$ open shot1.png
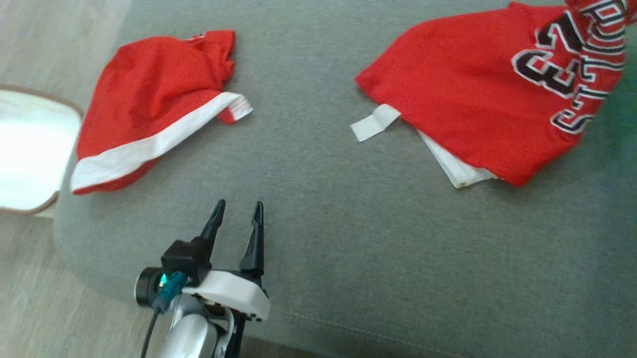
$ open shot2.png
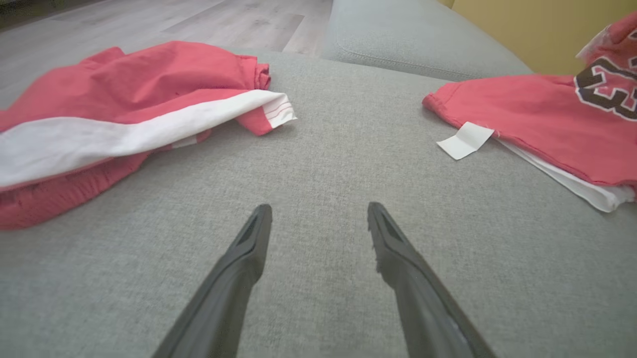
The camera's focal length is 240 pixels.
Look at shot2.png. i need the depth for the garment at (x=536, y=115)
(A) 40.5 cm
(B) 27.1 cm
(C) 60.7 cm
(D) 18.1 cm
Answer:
(B)
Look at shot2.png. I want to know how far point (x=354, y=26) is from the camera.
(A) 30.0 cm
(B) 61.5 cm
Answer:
(B)
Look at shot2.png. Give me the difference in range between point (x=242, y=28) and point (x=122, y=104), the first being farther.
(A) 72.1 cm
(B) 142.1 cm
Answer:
(B)
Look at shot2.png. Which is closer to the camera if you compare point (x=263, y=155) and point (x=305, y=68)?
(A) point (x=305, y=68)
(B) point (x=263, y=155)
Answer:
(B)
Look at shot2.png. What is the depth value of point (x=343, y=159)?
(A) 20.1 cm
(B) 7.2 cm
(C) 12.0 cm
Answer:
(A)
